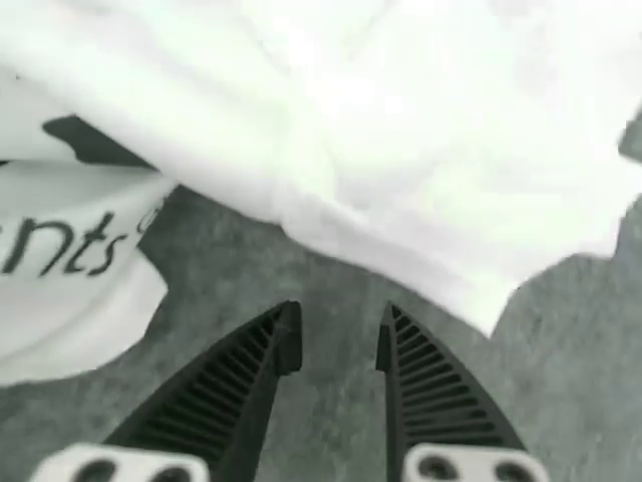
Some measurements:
[request] Checking: how far is point (x=113, y=365) from my camera right now in meters? No need to be exact. Answer in JSON.
[reply] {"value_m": 0.15}
[request] what depth is point (x=598, y=435) at
(Unit: meters) No need to be exact. Answer in JSON.
[reply] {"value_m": 0.21}
[request] Find the distance between point (x=90, y=363) and the camera. (Unit: meters) No need to be exact. Answer in JSON.
[reply] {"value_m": 0.14}
[request] Is distance camera to point (x=493, y=243) smaller than 0.3 meters? Answer in JSON.
[reply] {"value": true}
[request] Depth to point (x=476, y=397), please. (Unit: meters) No need to be exact. Answer in JSON.
[reply] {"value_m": 0.09}
[request] Give an estimate of the distance between point (x=598, y=435) and point (x=113, y=365). (Unit: meters) No need to be exact. Answer in JSON.
[reply] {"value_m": 0.21}
[request] How far off is point (x=601, y=194) from whoever took this picture in meters? No need to be exact. Answer in JSON.
[reply] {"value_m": 0.18}
